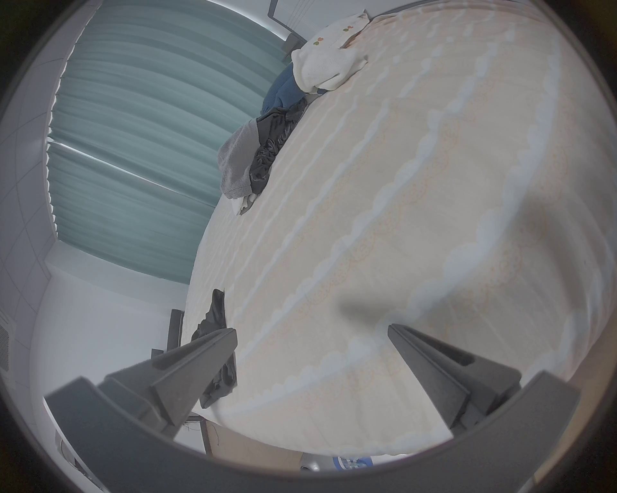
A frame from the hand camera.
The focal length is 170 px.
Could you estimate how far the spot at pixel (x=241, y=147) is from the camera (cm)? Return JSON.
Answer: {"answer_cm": 34.3}
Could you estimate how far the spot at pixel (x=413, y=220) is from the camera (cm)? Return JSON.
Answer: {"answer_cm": 10.2}
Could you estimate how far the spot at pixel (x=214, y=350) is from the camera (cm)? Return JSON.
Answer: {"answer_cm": 6.7}
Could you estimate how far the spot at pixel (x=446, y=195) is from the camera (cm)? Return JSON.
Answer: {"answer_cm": 8.7}
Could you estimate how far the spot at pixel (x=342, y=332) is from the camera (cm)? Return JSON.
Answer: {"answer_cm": 11.7}
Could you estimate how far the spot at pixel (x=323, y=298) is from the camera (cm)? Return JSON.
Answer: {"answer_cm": 14.3}
